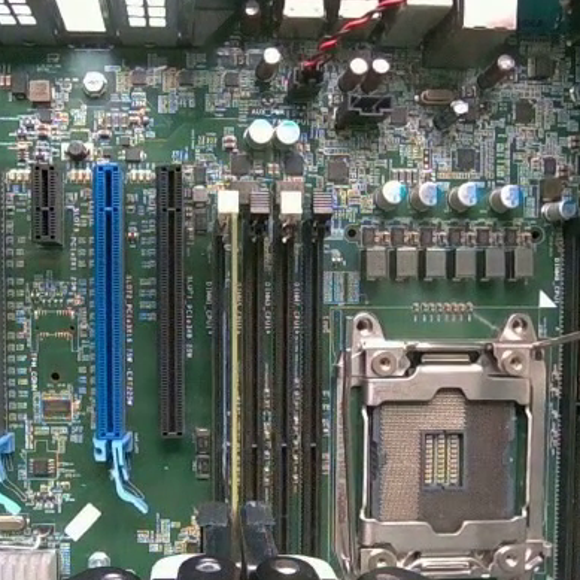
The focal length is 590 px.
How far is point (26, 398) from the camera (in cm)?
20.4
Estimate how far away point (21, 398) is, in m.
0.204
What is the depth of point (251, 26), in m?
0.197
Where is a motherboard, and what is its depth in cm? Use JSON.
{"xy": [187, 279], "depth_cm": 20.4}
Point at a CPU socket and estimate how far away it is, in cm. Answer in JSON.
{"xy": [452, 409], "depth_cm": 20.7}
